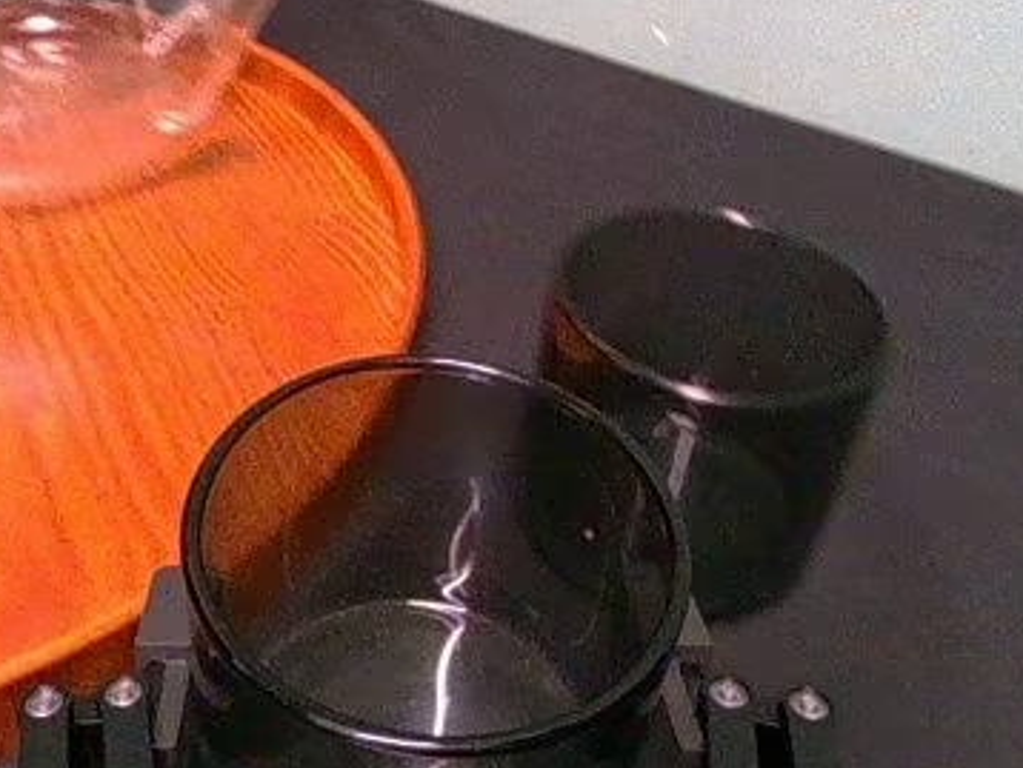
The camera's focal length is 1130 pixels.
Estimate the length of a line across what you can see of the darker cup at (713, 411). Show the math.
Physical size ≈ 5.9 cm
Edge pixels: (543, 347), (845, 461)
Size in pixels = √((845 − 543)² + (461 − 347)²) = 323 px
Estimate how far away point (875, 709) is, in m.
0.21
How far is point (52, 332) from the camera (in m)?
0.28
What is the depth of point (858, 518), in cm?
24.9
